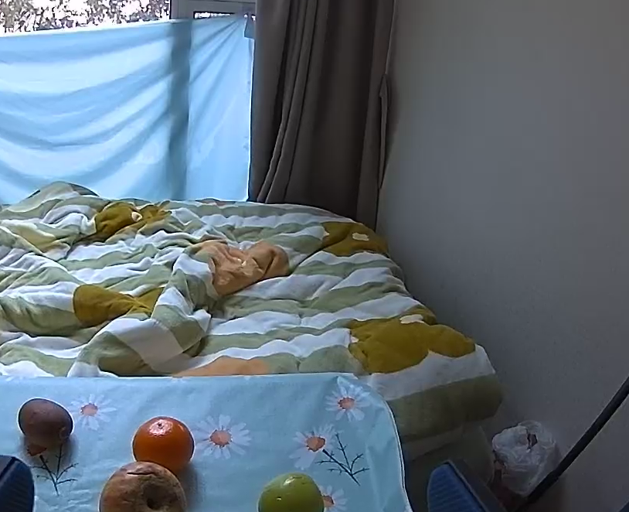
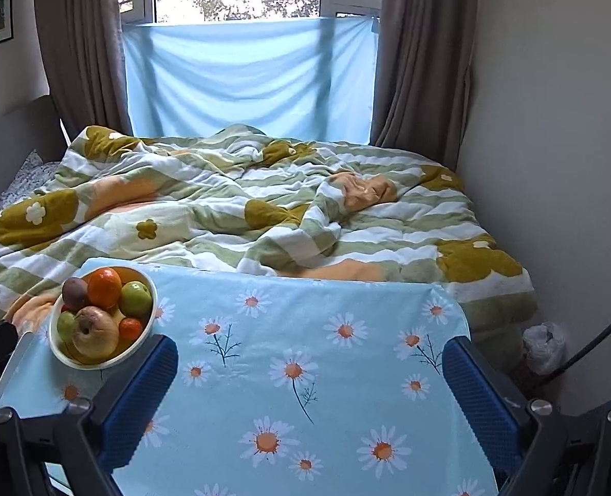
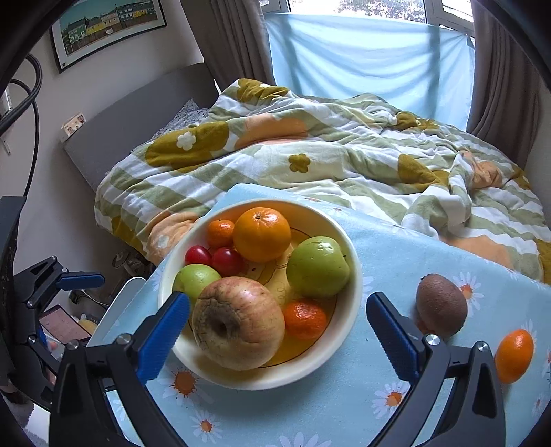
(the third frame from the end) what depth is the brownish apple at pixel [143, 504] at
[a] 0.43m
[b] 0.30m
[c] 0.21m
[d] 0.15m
b
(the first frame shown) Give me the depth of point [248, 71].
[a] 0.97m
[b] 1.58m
b
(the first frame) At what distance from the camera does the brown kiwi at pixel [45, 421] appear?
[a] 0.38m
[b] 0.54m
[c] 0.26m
a
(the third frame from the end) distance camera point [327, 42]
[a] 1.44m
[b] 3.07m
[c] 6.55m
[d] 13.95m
a
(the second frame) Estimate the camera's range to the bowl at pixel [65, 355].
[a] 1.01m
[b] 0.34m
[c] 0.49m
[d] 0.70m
b
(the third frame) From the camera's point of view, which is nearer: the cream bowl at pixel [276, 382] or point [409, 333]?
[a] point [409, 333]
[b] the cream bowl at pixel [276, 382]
a
